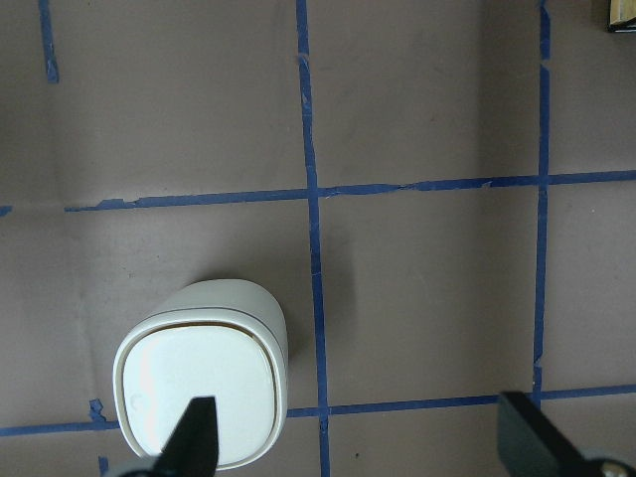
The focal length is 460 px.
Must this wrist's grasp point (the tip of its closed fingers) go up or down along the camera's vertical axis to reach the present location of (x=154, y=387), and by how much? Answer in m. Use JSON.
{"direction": "down", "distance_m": 0.056}

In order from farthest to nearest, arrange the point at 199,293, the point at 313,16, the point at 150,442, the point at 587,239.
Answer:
1. the point at 587,239
2. the point at 313,16
3. the point at 199,293
4. the point at 150,442

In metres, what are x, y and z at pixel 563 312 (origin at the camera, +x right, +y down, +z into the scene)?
(0.263, 0.080, 0.497)

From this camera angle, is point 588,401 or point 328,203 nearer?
point 328,203

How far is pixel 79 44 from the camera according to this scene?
44.0 cm

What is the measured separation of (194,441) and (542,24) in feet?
1.606

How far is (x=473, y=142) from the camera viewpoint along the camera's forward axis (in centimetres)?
46.6

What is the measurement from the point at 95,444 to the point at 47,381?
0.087m

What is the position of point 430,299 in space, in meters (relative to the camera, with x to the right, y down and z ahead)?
(0.117, 0.065, 0.490)

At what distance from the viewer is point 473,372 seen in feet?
1.655

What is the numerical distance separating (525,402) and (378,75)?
0.380 meters

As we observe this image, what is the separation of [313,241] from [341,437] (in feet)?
0.727

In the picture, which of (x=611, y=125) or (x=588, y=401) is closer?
(x=611, y=125)

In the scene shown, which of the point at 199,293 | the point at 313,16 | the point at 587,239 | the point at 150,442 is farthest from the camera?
the point at 587,239

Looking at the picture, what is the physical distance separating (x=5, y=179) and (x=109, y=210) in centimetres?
10.6

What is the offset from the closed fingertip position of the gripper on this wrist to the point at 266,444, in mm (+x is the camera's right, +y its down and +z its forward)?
(-54, 104, 202)

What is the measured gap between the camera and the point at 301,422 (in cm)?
50.7

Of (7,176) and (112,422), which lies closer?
(7,176)

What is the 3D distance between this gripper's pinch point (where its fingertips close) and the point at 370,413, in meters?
0.376

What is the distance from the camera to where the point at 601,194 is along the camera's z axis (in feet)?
1.569

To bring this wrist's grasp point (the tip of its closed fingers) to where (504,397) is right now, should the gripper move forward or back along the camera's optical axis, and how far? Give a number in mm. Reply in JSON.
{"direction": "back", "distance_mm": 19}

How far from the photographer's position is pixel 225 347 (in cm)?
34.9

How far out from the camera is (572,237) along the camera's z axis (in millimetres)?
484

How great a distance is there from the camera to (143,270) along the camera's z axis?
0.476 meters

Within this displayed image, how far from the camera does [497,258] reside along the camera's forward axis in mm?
485

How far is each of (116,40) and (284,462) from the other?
47.1cm

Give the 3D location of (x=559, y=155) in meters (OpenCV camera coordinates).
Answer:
(0.244, -0.085, 0.471)
